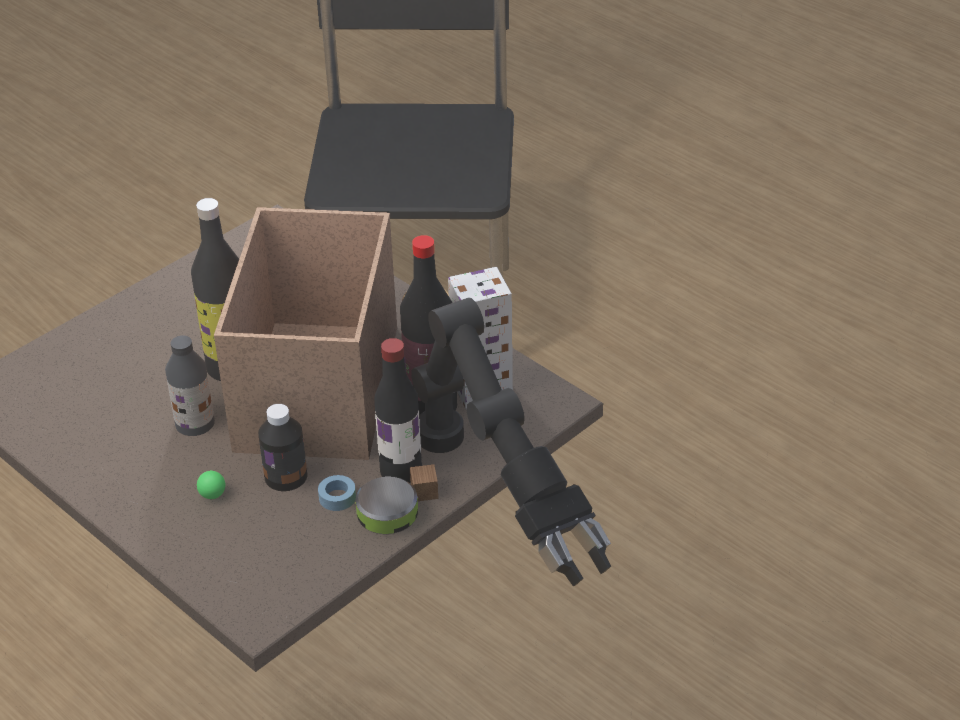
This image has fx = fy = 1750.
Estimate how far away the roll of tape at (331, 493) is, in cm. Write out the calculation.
Actual span ≈ 5.2 cm
Edge pixels: (318, 493), (355, 493)
Apparent span = 355 - 318 = 37 px
Distance from the camera = focal length · actual span / apparent span = 1750 · 5.2 / 37 = 245.9 cm
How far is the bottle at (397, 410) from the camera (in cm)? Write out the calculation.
Actual span ≈ 5.9 cm
Edge pixels: (375, 412), (418, 409)
Apparent span = √((418 - 375)² + (412 - 409)²) = 43 px
Distance from the camera = focal length · actual span / apparent span = 1750 · 5.9 / 43 = 240.1 cm
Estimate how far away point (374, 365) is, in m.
2.52
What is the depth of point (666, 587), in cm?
348.9
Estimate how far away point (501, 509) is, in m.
3.66
